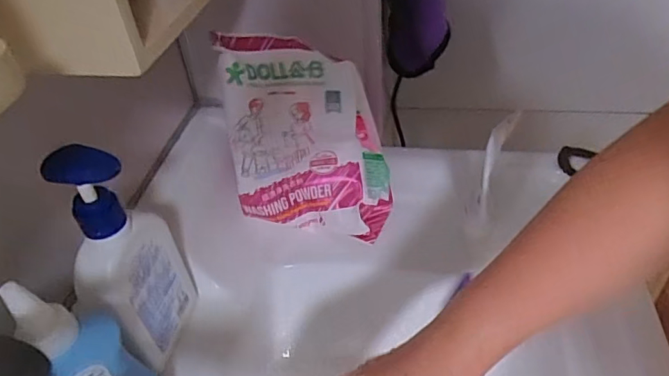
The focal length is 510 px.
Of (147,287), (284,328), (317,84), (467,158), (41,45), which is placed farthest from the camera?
(467,158)

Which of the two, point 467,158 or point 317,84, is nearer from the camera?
point 317,84

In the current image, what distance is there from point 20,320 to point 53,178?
89 millimetres

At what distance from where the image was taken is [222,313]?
479 millimetres

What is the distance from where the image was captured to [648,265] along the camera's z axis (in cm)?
29.7

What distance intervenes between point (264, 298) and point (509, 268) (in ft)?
0.889

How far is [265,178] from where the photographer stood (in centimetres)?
50.6

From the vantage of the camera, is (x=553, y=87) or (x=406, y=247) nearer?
(x=406, y=247)

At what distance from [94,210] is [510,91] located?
0.696 meters

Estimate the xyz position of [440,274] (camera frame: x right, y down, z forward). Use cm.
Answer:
(10.6, 8.6, 50.4)

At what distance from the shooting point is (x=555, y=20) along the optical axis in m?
0.766

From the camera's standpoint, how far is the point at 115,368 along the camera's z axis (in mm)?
333

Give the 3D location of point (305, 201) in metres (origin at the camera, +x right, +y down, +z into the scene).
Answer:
(-0.030, 0.015, 0.531)

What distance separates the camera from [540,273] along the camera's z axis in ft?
0.957

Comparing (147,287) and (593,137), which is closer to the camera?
(147,287)

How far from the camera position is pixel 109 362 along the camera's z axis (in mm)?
329

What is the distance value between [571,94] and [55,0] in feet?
2.651

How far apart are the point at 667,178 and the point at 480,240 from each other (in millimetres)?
255

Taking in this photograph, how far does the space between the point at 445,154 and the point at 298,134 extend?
0.208m

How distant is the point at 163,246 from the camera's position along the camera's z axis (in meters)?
0.412

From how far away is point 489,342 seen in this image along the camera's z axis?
0.948 ft

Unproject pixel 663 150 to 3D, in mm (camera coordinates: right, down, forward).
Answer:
(183, -21, 281)

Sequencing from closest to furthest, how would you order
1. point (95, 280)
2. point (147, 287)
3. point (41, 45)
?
point (41, 45), point (95, 280), point (147, 287)
